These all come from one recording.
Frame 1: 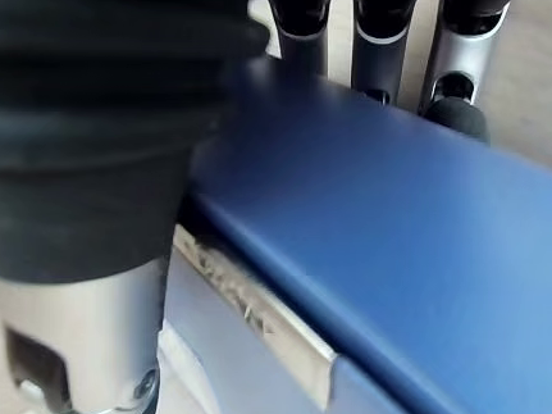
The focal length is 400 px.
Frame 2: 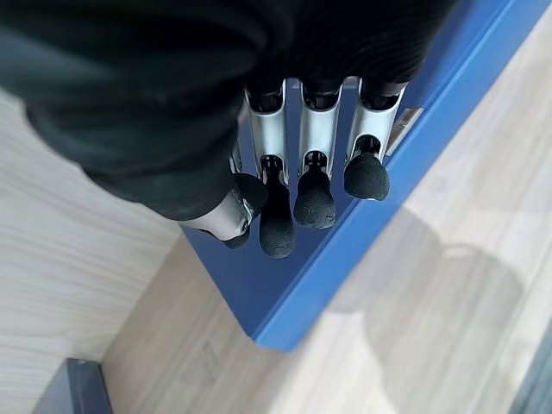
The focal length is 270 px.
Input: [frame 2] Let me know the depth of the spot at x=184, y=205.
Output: 7.3 cm.
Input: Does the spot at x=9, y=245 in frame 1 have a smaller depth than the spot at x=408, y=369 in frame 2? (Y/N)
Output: Y.
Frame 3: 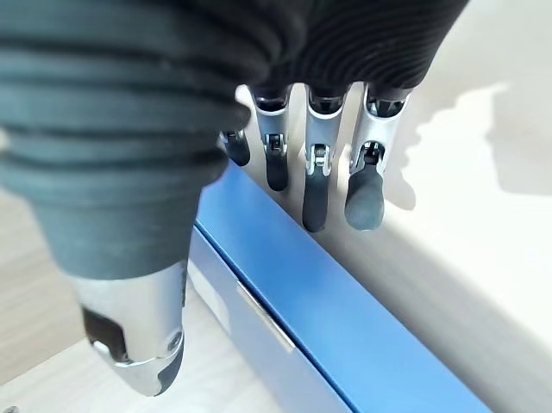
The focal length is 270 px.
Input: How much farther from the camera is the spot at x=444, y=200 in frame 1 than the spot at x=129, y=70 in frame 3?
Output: 4.6 cm.
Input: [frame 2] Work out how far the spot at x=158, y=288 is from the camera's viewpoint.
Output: 38.8 cm.
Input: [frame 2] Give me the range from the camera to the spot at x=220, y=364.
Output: 27.0 cm.
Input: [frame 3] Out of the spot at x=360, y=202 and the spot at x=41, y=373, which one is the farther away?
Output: The spot at x=41, y=373.
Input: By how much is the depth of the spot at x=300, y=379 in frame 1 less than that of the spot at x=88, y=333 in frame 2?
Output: 27.5 cm.
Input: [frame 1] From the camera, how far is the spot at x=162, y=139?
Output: 5.9 cm.
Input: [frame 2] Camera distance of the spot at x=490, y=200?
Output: 19.5 cm.
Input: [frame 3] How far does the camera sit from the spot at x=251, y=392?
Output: 30.5 cm.
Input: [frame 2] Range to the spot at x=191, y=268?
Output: 36.5 cm.
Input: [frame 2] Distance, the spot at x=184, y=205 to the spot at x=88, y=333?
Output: 37.6 cm.
